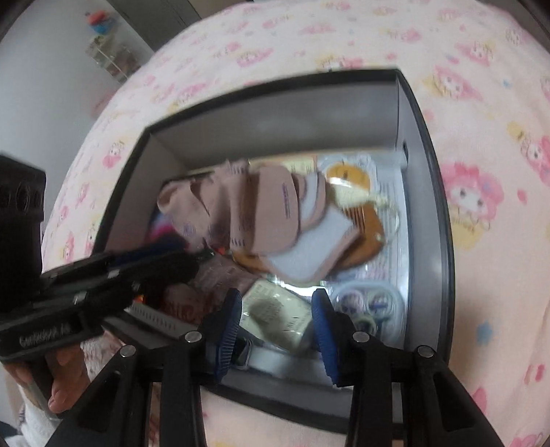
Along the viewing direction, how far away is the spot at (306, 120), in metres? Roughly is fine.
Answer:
approx. 0.21 m
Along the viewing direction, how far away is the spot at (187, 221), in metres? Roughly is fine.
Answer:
approx. 0.21 m
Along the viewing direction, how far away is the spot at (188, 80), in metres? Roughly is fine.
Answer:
approx. 0.46 m
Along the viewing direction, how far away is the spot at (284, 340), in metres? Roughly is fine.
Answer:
approx. 0.12 m
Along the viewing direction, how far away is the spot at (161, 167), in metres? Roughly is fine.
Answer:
approx. 0.27 m
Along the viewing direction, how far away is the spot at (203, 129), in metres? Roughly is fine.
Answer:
approx. 0.24 m
